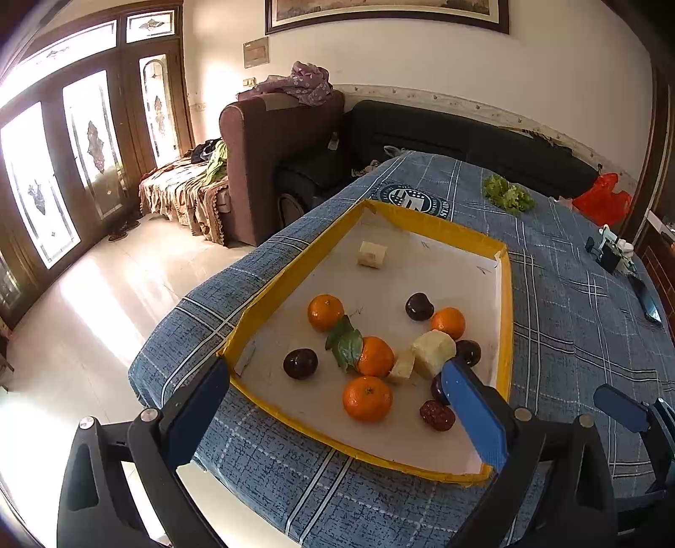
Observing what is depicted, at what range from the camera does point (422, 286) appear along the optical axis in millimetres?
300

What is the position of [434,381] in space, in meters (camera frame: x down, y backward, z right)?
(0.081, -0.193, 0.081)

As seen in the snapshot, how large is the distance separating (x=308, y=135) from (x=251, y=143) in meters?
0.42

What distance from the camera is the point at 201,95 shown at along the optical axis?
6.775ft

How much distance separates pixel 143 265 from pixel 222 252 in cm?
65.9

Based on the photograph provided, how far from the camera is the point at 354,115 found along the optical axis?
57.41 inches

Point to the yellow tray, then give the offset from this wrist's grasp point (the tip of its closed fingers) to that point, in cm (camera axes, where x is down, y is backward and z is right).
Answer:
(295, 270), offset (-4.9, -14.0, -4.2)

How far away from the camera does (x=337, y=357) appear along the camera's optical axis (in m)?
0.22

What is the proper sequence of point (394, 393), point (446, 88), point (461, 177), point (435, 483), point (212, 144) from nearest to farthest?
point (435, 483)
point (394, 393)
point (461, 177)
point (446, 88)
point (212, 144)

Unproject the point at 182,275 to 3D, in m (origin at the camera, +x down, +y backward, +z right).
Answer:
(-0.049, -1.434, -0.966)

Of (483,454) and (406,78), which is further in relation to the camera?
(406,78)

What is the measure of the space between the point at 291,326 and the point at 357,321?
6.6 centimetres

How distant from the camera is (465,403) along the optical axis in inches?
3.24

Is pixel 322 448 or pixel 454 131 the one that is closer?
pixel 322 448

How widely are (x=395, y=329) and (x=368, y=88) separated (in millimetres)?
1905

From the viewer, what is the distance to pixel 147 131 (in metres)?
1.87

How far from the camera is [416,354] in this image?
0.20 m

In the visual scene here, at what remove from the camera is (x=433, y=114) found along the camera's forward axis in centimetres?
127.0
